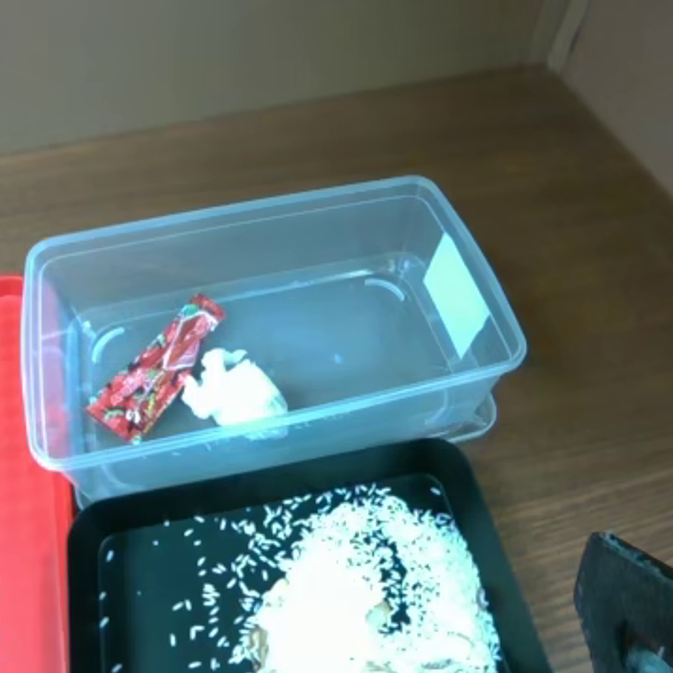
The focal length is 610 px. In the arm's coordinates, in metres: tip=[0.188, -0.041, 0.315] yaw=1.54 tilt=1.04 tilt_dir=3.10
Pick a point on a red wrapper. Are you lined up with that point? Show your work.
Red wrapper: pixel (136, 395)
Spot straight below the gripper: below the picture
Gap right in the picture ≈ -0.107 m
Gap up in the picture ≈ 0.202 m
Picture right, in the arm's axes = (cos(yaw), sin(yaw)) = (cos(1.54), sin(1.54)) = (0.031, 1.000)
Picture up, in the arm's axes = (-sin(yaw), cos(yaw)) = (-1.000, 0.031)
Move = gap right × picture right + gap up × picture up = -0.107 × (0.031, 1.000) + 0.202 × (-1.000, 0.031) = (-0.205, -0.101) m
Target = tip + move = (0.188, -0.041) + (-0.205, -0.101) = (-0.017, -0.142) m
Distance to move = √((-0.205)² + (-0.101)²) = 0.229 m
Lined up (within 0.02 m)? 0.229 ≥ 0.02, so no
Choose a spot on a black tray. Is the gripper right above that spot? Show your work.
Black tray: pixel (128, 589)
Spot straight below the gripper: below the picture
Gap right in the picture ≈ -0.096 m
Gap up in the picture ≈ 0.067 m
Picture right, in the arm's axes = (cos(yaw), sin(yaw)) = (cos(1.54), sin(1.54)) = (0.031, 1.000)
Picture up, in the arm's axes = (-sin(yaw), cos(yaw)) = (-1.000, 0.031)
Move = gap right × picture right + gap up × picture up = -0.096 × (0.031, 1.000) + 0.067 × (-1.000, 0.031) = (-0.070, -0.094) m
Target = tip + move = (0.188, -0.041) + (-0.070, -0.094) = (0.118, -0.135) m
Distance to move = √((-0.070)² + (-0.094)²) = 0.117 m
Lined up (within 0.02 m)? 0.117 ≥ 0.02, so no
